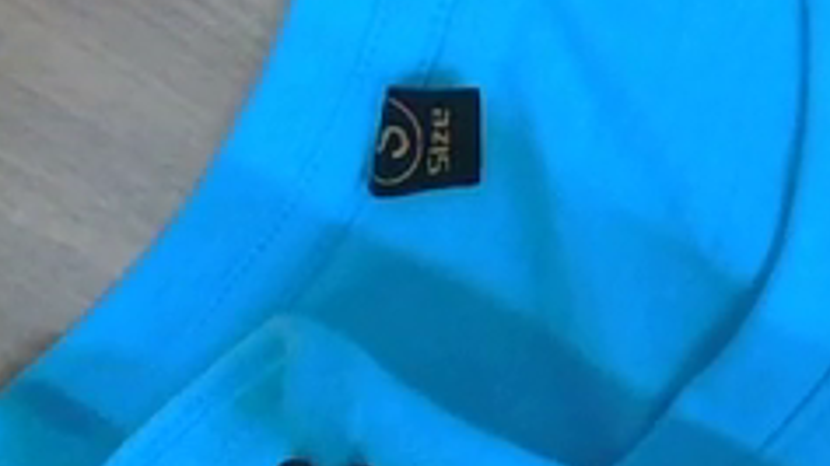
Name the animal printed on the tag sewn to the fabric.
No animal, just lettering and a curved line

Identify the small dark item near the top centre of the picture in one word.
Label

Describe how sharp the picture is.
Somewhat blurry, with soft detail

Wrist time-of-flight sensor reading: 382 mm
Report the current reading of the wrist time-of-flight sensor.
382 mm

